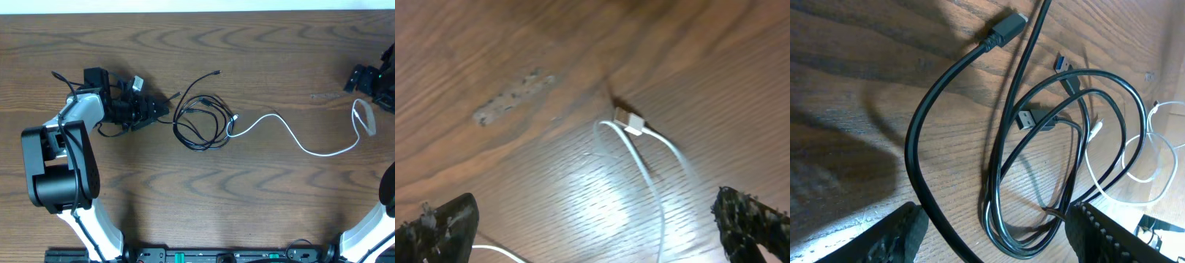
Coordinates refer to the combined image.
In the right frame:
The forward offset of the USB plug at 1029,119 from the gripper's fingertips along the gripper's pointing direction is 79 millimeters.
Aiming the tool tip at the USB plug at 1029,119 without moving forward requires 22 millimeters right and 8 millimeters up.
